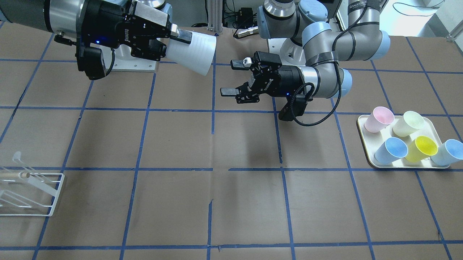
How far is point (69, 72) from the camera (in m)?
1.035
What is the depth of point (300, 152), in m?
0.899
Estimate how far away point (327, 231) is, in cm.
76.9
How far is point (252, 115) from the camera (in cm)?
96.8
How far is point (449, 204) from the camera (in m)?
0.829
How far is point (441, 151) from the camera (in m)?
0.852
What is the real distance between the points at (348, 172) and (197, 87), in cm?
65.0
